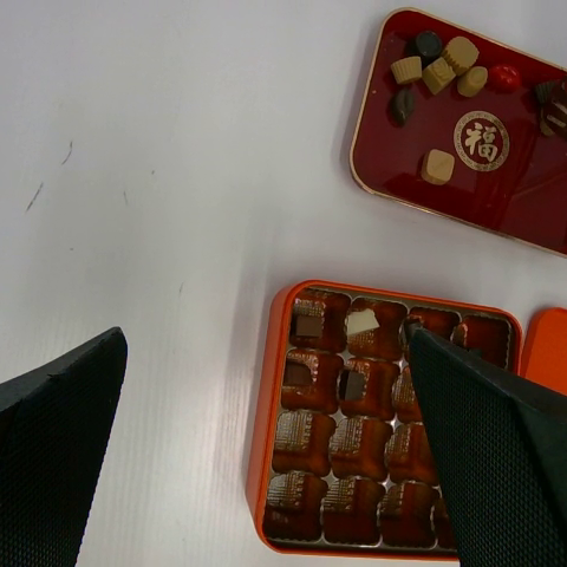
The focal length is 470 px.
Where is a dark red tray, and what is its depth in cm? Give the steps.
Pixel: (542, 200)
Endpoints: (461, 220), (516, 51)
Size in pixels = √((516 − 461)² + (220 − 51)²) = 178 px
Physical size ≈ 16.2 cm
Distance = focal length × physical size ÷ size in pixels = 470 × 16.2 ÷ 178 = 42.8 cm
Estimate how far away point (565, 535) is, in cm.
7.3
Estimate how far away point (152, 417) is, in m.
0.343
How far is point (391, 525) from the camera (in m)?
0.339
